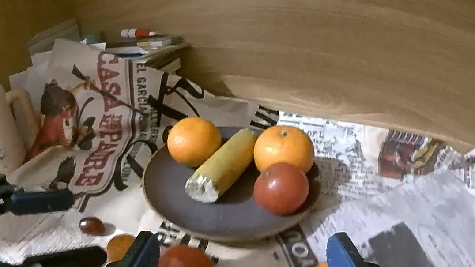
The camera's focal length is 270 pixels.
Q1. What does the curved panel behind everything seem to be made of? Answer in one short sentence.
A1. It seems to be made of wood or a wood-look material.

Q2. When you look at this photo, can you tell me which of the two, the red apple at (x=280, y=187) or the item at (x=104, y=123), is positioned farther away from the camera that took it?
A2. item at (x=104, y=123)

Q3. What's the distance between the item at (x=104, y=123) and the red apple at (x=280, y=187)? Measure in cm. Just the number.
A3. 28.3

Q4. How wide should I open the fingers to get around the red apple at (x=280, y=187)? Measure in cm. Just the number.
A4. 5.0

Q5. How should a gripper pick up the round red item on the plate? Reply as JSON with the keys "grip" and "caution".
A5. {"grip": "close the fingers gently around its sides", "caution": "avoid squeezing hard, as it could bruise or roll away"}

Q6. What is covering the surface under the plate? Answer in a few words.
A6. Printed paper, like newspaper

